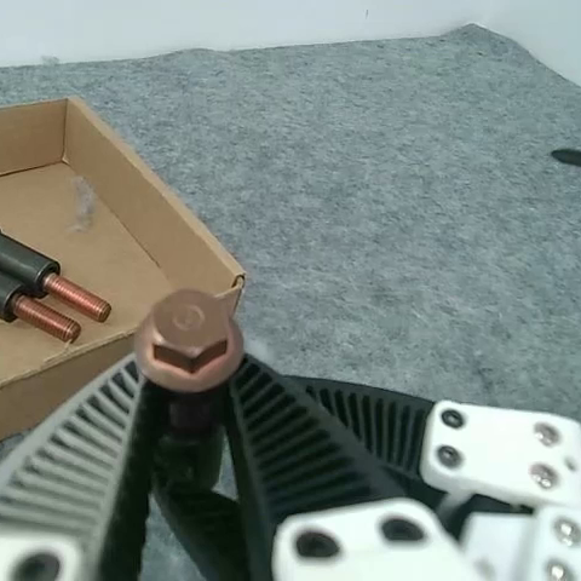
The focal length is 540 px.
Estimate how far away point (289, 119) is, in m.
0.467
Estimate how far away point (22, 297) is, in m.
0.262
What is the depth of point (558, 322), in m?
0.335
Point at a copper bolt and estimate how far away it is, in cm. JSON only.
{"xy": [188, 344], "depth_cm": 10.2}
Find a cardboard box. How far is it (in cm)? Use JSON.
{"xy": [3, 166], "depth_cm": 33.5}
